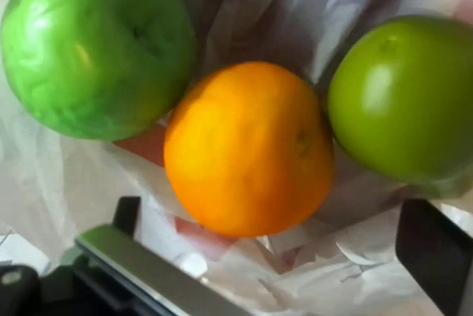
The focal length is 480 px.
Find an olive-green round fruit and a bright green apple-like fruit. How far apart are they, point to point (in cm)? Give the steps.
Olive-green round fruit: at (421, 98), depth ~ 15.5 cm
Bright green apple-like fruit: at (97, 39), depth ~ 15.2 cm
Gap across the image ~ 10.5 cm
Depth gap = 15.5 - 15.2 = 0.3 cm
Total distance = sqrt(gap across the image**2 + depth gap**2) = sqrt(10.5**2 + 0.3**2) = 10.5 cm
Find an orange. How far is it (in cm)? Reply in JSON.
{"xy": [248, 151], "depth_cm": 16.4}
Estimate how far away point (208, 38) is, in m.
0.215
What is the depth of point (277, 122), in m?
0.166
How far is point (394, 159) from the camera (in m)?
0.167
